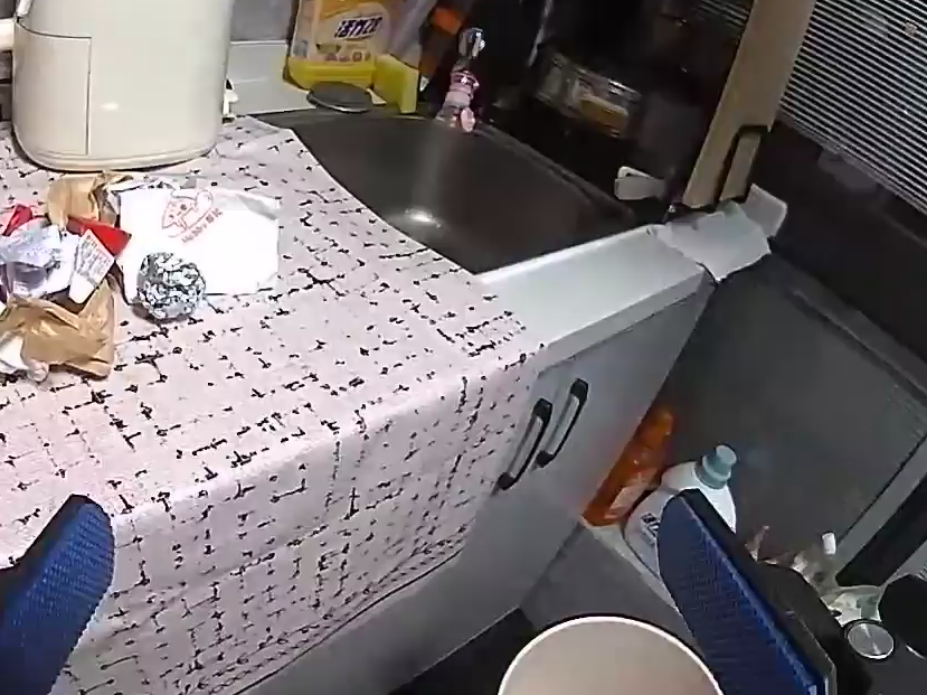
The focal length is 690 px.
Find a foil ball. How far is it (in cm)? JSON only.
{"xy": [171, 285], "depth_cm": 43.4}
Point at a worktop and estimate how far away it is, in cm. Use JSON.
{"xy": [205, 442], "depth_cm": 37.1}
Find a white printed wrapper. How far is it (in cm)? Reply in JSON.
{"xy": [216, 241], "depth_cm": 48.0}
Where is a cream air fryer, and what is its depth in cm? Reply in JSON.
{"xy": [126, 28], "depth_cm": 51.0}
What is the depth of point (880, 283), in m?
0.74
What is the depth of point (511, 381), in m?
0.51
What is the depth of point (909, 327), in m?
0.71
